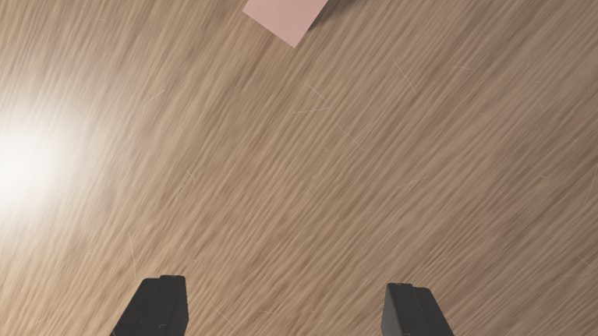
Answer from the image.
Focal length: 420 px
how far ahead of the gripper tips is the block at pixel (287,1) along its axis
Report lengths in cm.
The block at pixel (287,1): 23.0 cm.
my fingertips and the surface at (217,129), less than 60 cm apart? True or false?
True.
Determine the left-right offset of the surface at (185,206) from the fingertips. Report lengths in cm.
Best guess: 10.4 cm to the left.
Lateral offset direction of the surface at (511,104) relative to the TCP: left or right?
My answer: right.
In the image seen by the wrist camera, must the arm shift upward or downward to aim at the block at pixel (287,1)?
In the picture, up.
